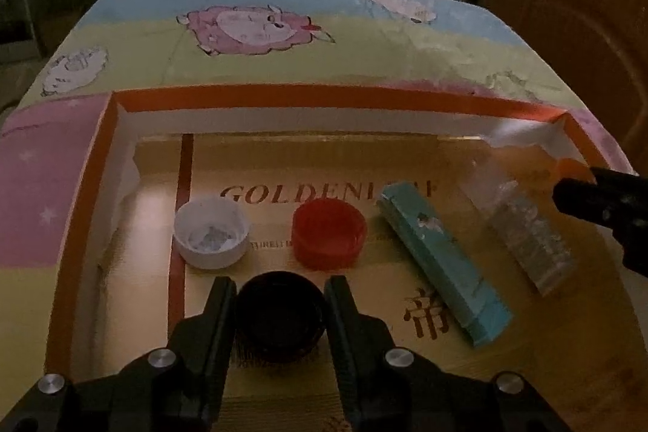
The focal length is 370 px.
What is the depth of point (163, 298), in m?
0.134
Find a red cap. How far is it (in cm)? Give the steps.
Position in the image: (328, 236)
Endpoints: (291, 234), (366, 234)
Size in pixels = 366 - 291 = 75 px
Real size ~ 3.0 cm
Distance = focal length * real size / size in pixels = 370 * 3.0 / 75 = 14.8 cm
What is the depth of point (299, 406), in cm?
11.3
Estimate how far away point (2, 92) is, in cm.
82.6
